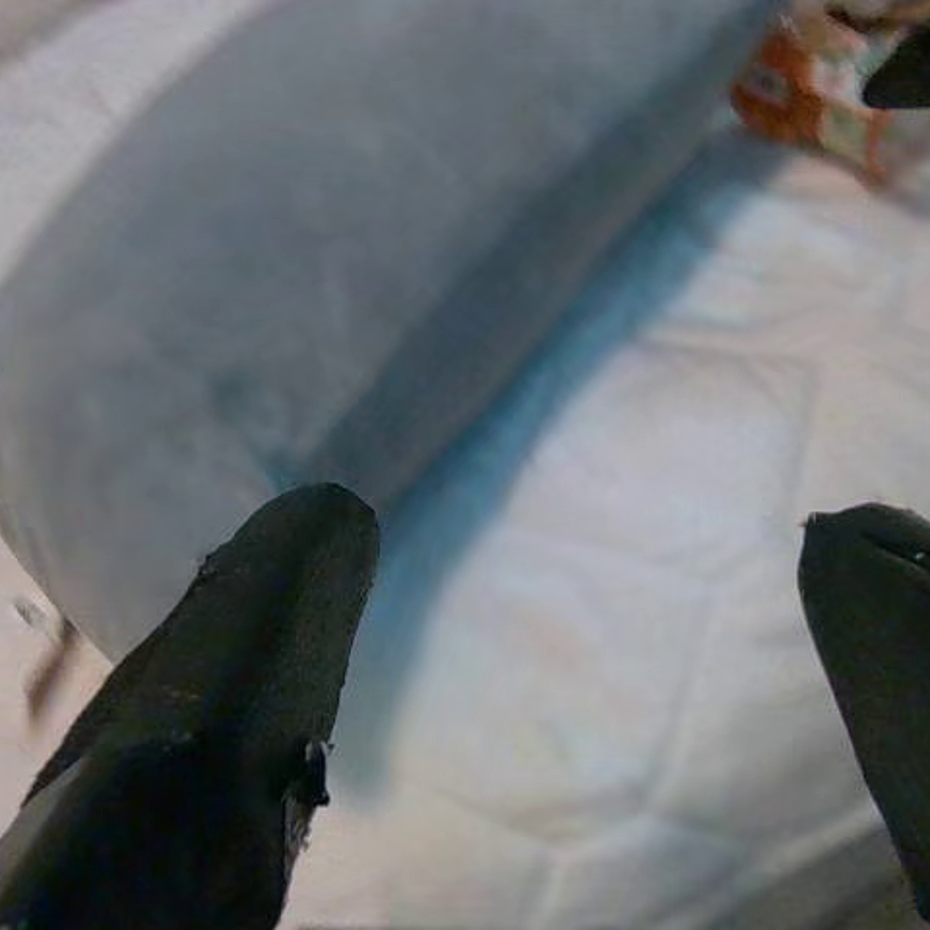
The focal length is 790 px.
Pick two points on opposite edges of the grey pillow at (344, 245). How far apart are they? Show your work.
Physical size: about 17.0 cm
Endpoints: (178, 83), (495, 393)
Size in the image = sqrt((495 - 178)^2 + (393 - 83)^2) = 443 px
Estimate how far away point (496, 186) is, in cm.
27.3
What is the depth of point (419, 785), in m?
0.28
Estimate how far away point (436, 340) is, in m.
0.28
